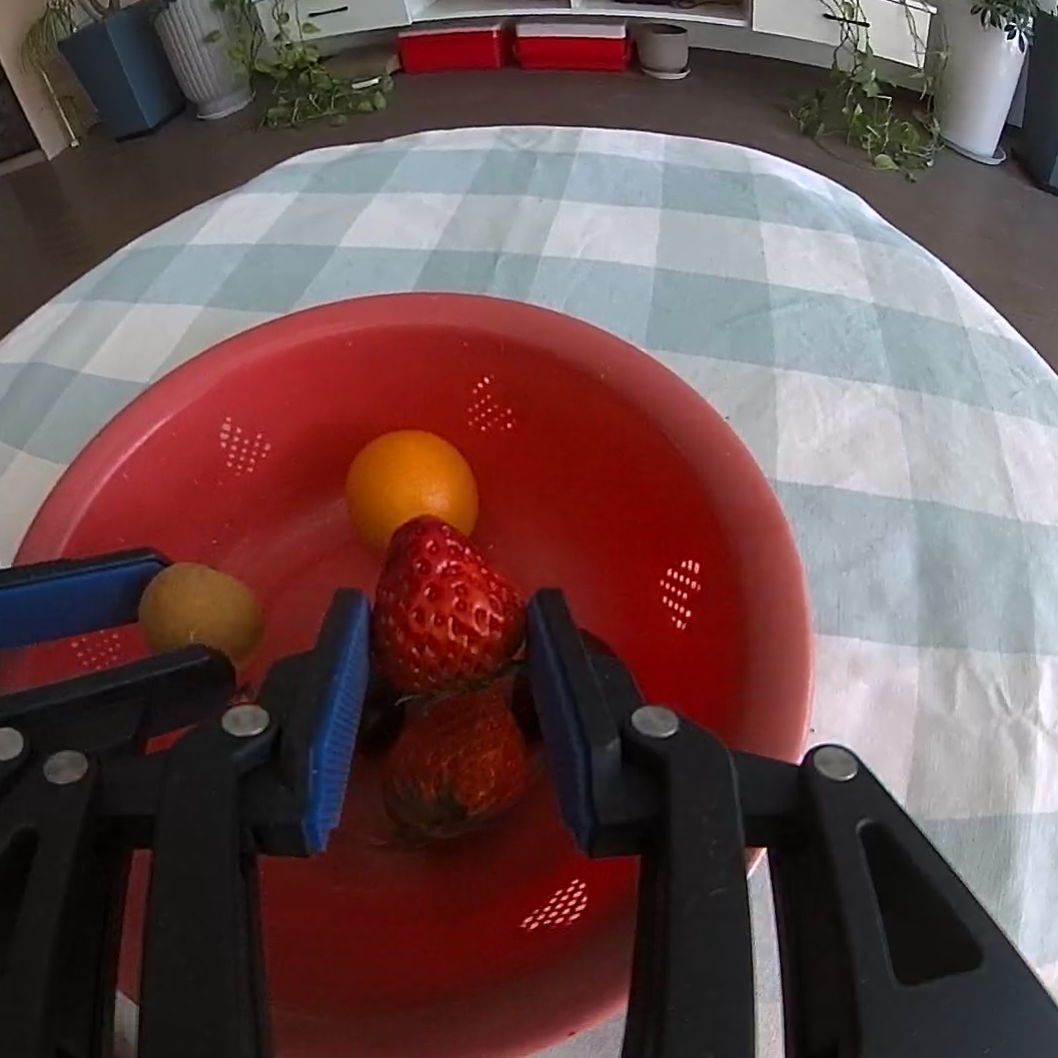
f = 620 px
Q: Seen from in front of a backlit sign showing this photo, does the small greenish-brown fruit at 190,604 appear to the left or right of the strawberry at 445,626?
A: left
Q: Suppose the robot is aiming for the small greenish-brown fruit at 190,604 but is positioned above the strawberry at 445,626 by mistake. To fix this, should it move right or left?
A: left
